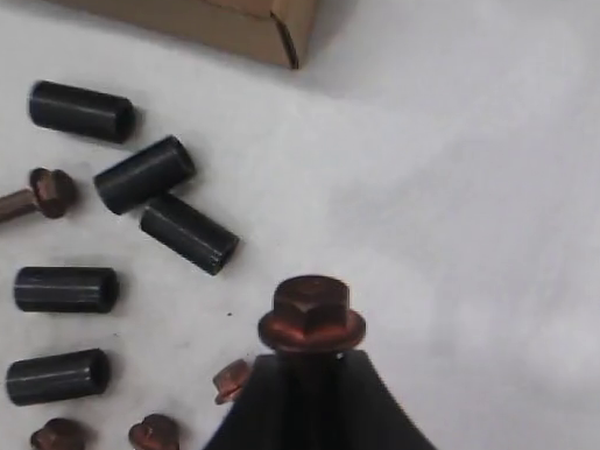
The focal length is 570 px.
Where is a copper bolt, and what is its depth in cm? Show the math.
Position in the image: (231, 378)
Edges: (215, 397), (248, 364)
Span in the image = sqrt((248 - 215)^2 + (397 - 364)^2) = 47 px
Physical span: about 1.5 cm
Depth = focal length * physical span / span in the image = 570 * 1.5 / 47 = 18.2 cm
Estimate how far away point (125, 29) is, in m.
0.18
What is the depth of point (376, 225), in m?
0.17
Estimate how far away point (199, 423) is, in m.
0.19
